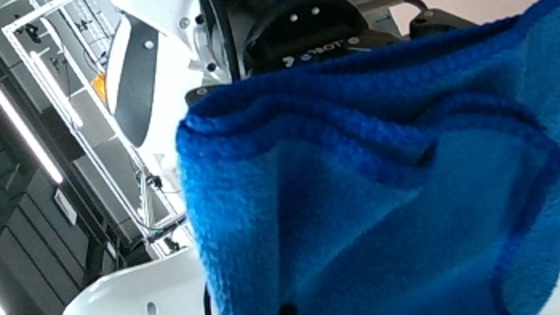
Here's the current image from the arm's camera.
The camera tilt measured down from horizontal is 3°.
